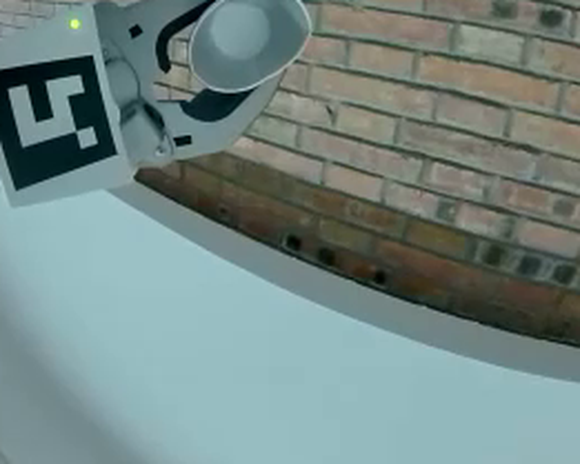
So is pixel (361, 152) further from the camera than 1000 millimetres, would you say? No.
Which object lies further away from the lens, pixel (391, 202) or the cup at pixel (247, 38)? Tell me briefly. Pixel (391, 202), by depth.
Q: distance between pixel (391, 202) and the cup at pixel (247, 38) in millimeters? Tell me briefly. Around 474 millimetres, point to point.
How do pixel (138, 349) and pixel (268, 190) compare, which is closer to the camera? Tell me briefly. Looks like pixel (268, 190).
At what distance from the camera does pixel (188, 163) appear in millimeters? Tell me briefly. It's roughly 801 millimetres from the lens.
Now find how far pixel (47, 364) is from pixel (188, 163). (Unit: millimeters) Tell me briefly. It comes to 1642 millimetres.
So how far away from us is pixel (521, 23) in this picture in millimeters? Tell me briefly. Depth: 380 millimetres.
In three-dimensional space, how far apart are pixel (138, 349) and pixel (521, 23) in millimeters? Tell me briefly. roughly 1193 millimetres
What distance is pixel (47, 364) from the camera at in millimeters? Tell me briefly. The camera is 1681 millimetres from pixel (47, 364).
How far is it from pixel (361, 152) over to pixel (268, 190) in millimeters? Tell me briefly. Somewhere around 225 millimetres.
